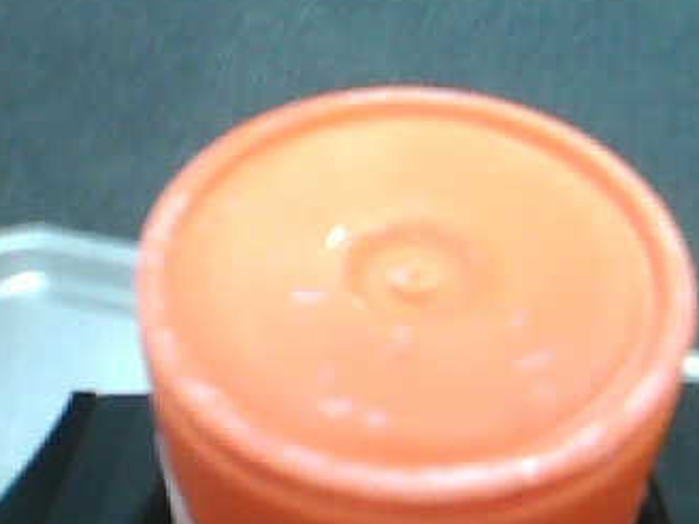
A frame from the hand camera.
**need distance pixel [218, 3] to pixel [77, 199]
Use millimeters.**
79 millimetres

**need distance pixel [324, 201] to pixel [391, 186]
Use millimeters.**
6 millimetres

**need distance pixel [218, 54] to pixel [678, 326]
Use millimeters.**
204 millimetres

